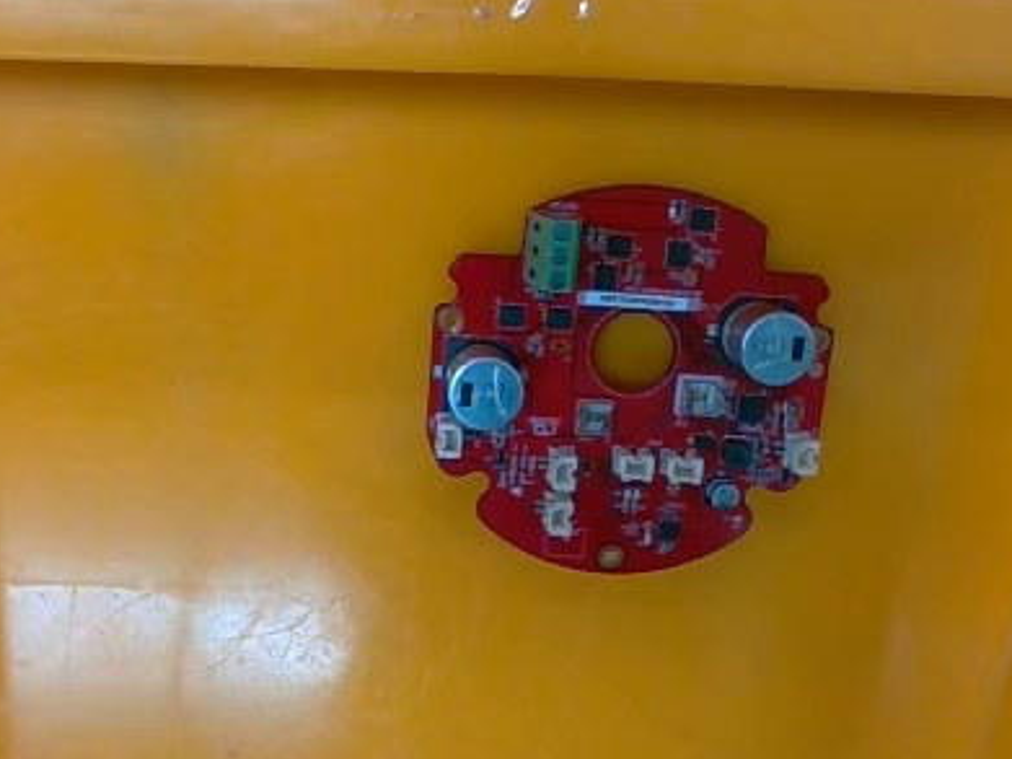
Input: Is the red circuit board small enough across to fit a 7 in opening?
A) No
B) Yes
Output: B
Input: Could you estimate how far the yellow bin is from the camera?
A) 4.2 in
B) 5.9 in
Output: B
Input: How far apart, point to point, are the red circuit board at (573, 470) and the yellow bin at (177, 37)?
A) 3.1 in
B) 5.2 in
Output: B
